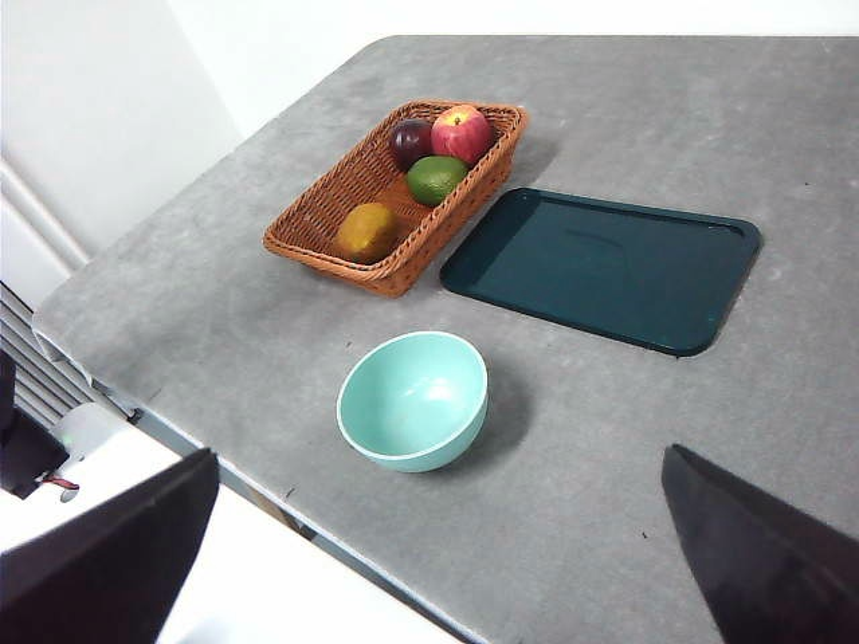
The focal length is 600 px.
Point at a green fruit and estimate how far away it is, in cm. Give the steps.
Pixel: (435, 179)
Opposite edges: (413, 198), (451, 157)
Size in pixels = sqrt((451 - 413)^2 + (198 - 157)^2) = 56 px
Actual size ≈ 6.2 cm
Depth = focal length * actual size / size in pixels = 600 * 6.2 / 56 = 66.4 cm
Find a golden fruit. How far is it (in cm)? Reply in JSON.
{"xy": [364, 230], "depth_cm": 62.4}
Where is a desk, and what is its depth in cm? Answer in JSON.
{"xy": [644, 443], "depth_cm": 43.7}
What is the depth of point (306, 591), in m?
0.434
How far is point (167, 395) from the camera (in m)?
0.615
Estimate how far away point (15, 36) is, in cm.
124.4
